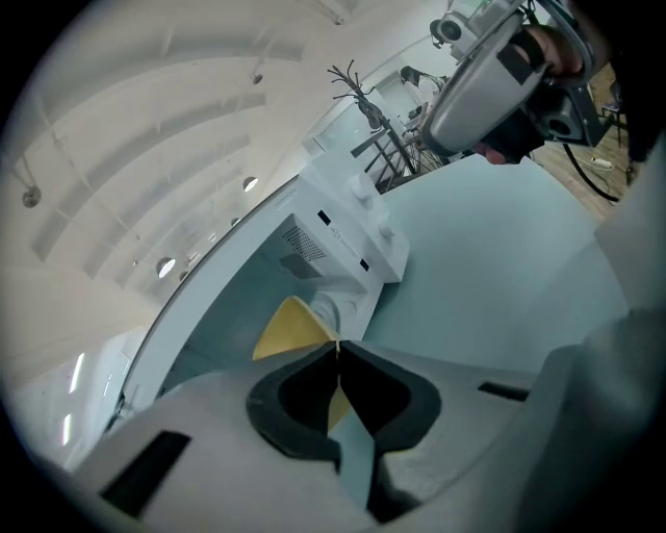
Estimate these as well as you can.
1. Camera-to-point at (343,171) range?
approx. 204 mm
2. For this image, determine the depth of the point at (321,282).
approx. 323 mm
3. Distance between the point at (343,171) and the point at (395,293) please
approx. 228 mm
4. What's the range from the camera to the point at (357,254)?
approx. 253 mm
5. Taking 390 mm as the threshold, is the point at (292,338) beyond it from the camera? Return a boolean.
false
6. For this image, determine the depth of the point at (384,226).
approx. 236 mm
